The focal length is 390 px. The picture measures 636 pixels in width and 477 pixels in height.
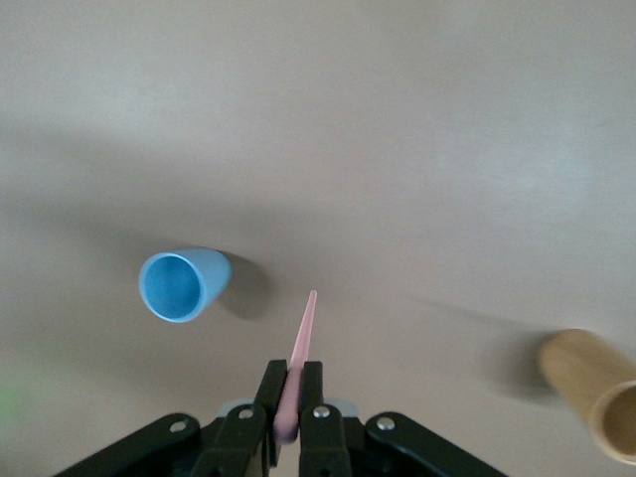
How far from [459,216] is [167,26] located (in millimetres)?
438

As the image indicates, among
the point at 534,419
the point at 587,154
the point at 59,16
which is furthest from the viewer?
the point at 59,16

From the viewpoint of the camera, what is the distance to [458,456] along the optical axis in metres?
0.094

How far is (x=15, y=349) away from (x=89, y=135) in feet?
1.212

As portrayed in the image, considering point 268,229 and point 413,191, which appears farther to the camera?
point 268,229

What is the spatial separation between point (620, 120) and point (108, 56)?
62.7 cm

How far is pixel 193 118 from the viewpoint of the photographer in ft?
1.640

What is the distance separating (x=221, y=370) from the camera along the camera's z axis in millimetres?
550

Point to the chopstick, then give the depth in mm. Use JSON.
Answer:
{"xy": [303, 343], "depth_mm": 180}

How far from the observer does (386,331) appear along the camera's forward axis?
49.8 cm

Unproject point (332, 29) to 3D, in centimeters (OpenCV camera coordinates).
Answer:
(1.4, -25.0, 45.3)

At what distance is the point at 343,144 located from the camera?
47.2 cm

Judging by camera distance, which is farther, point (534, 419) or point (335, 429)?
point (534, 419)

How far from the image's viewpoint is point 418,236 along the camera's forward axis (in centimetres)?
47.2

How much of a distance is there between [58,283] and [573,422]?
2.413ft

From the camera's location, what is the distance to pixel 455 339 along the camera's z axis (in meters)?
0.483

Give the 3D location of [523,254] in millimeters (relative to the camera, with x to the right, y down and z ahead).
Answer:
(241, 18, 453)

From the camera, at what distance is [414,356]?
0.495 meters
